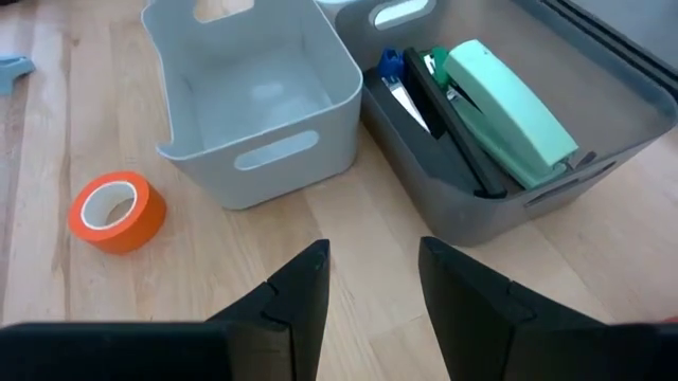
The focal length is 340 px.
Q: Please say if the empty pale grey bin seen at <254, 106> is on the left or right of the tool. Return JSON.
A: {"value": "left"}
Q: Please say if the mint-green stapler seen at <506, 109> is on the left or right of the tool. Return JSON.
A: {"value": "right"}
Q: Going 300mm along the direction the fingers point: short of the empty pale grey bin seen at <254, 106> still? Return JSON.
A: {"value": false}
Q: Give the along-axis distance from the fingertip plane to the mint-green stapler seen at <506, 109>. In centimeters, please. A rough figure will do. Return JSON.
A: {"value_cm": 15}
